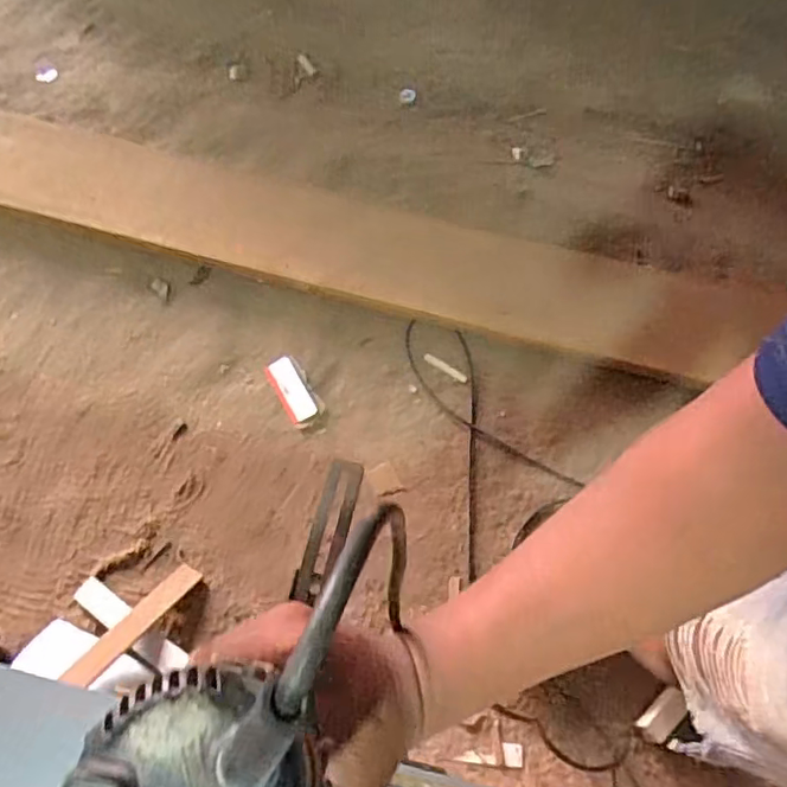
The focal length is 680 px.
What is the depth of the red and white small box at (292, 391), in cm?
142.9
